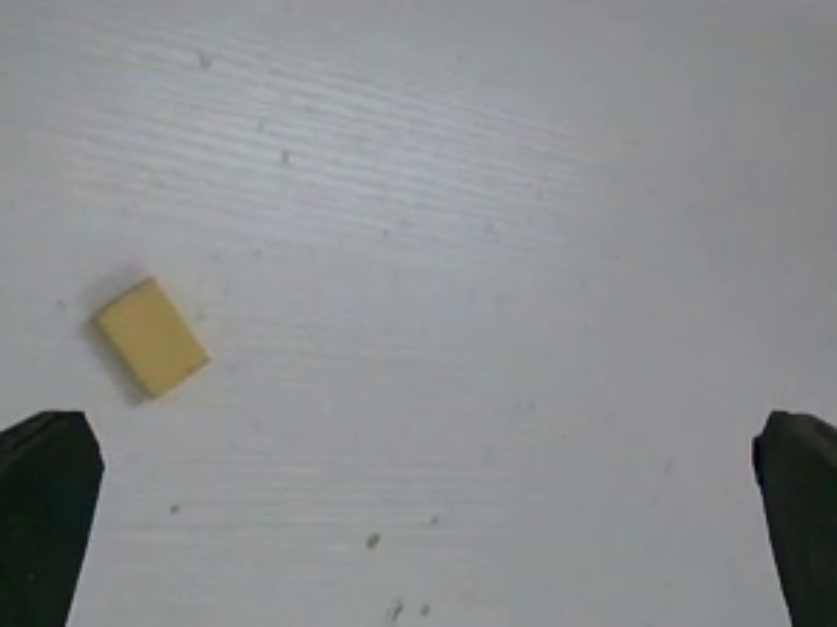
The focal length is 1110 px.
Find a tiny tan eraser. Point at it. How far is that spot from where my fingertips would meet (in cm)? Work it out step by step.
Where the fingertips would meet: pixel (426, 435), depth ~ 14.9 cm
Tiny tan eraser: pixel (137, 324), depth ~ 34.2 cm
Forward = object depth - fingertip depth = 34.2 - 14.9 = 19.3 cm
Right of the fingertips ~ -9.7 cm
Down from the fingertips ~ -1.3 cm
Straight-line distance = sqrt(forward**2 + right**2 + down**2) = sqrt(19.3**2 + (-9.7)**2 + (-1.3)**2) = 21.6 cm
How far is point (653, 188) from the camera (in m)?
0.448
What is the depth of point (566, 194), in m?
0.428
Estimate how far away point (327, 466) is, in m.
0.380
